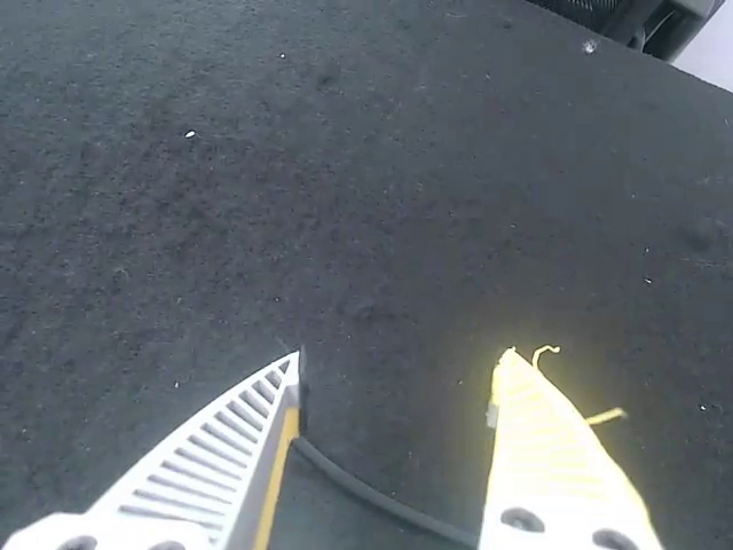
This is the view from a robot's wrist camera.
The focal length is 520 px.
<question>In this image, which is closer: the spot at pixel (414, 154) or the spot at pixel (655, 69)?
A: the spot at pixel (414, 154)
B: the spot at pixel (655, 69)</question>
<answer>A</answer>
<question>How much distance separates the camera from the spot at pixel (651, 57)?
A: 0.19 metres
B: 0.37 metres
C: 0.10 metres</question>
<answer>B</answer>
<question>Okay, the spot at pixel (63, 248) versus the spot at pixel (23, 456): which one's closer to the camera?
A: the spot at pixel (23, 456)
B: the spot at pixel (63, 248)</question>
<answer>A</answer>
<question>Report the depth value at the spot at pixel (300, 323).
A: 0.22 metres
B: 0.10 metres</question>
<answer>A</answer>
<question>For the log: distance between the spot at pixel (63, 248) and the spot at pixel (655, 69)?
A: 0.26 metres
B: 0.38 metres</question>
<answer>B</answer>
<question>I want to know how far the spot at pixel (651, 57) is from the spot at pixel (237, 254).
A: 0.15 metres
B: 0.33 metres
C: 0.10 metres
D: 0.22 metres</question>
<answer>B</answer>
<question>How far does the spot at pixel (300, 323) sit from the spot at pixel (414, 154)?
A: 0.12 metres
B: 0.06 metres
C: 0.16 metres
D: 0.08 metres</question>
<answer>A</answer>
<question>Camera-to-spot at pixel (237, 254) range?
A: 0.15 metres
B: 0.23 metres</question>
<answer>B</answer>
